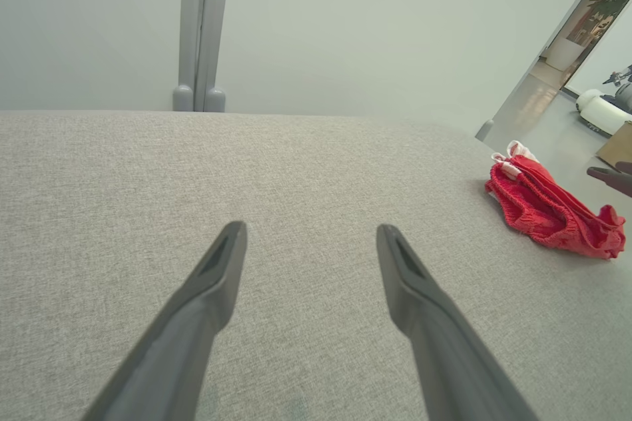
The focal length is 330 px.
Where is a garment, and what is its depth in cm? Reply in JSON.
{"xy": [545, 210], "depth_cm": 36.1}
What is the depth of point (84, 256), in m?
0.19
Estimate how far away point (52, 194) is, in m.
0.22
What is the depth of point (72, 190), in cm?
22.7
